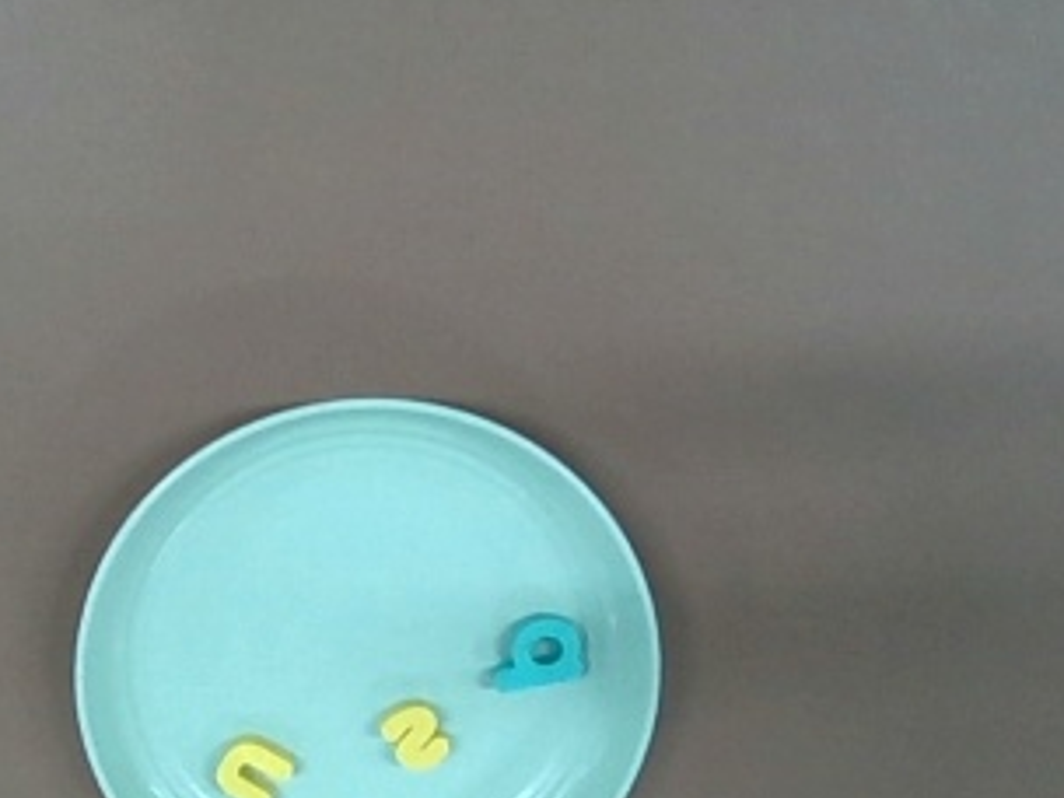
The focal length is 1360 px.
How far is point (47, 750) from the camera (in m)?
0.49
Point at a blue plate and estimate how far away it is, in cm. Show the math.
Location: (337, 568)
Edges: (78, 672), (659, 672)
Span in pixels = 659 - 78 = 581 px
Actual span ≈ 19.7 cm
Distance = focal length · actual span / span in pixels = 1360 · 19.7 / 581 = 46.1 cm
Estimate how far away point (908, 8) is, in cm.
43.1
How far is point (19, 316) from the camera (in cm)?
45.1
